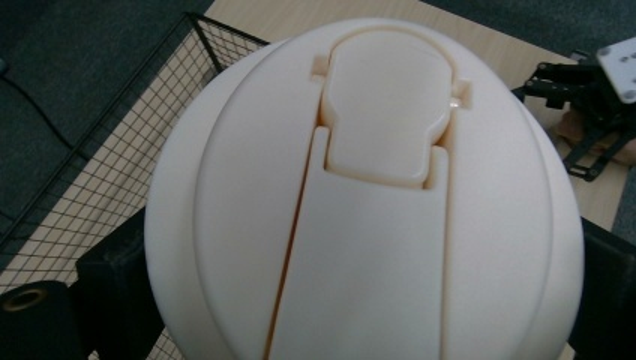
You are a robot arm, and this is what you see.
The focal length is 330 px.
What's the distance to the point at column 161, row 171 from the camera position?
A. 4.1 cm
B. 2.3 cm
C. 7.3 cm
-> C
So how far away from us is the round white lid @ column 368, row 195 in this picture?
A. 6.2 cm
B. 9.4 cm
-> A
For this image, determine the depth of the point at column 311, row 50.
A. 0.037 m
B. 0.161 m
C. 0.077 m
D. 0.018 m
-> C
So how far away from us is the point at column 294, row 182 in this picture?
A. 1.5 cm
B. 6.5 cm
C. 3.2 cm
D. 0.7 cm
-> B
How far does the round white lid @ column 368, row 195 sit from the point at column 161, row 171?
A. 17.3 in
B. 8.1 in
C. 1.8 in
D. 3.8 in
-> C
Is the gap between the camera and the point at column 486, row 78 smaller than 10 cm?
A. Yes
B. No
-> A
